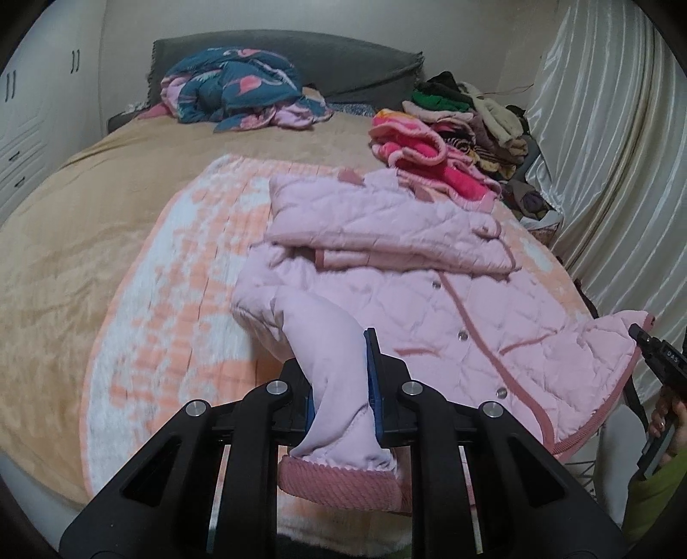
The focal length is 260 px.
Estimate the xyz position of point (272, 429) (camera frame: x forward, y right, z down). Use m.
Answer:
(0.063, -0.020, 0.044)

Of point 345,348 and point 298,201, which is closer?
point 345,348

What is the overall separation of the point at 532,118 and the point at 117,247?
8.118 ft

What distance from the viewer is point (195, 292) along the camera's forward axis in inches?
12.46

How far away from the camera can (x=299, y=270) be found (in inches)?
13.76

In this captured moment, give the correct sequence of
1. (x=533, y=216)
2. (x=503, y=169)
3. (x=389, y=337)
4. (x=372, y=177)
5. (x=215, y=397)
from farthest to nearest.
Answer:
1. (x=503, y=169)
2. (x=533, y=216)
3. (x=372, y=177)
4. (x=389, y=337)
5. (x=215, y=397)

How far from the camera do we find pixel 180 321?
0.916 ft

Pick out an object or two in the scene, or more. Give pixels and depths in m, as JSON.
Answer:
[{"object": "orange cloud-pattern blanket", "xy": [180, 275], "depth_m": 0.331}, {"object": "pink fleece garment", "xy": [421, 151], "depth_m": 0.799}, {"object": "pale pink quilted jacket", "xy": [412, 275], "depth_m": 0.392}, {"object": "grey headboard", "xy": [344, 65], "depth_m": 1.533}]

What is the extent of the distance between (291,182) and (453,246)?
297mm

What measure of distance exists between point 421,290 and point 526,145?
1957 mm

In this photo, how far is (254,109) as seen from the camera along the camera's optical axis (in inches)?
37.80

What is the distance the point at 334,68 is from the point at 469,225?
1.814 meters

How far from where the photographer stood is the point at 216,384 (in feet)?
0.776

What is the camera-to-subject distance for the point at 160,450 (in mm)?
45

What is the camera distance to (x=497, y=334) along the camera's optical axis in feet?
1.070

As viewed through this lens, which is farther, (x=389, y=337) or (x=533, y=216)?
(x=533, y=216)

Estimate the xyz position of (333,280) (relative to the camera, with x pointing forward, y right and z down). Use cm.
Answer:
(35.5, -1.3, 0.8)

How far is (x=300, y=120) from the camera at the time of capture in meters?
1.006
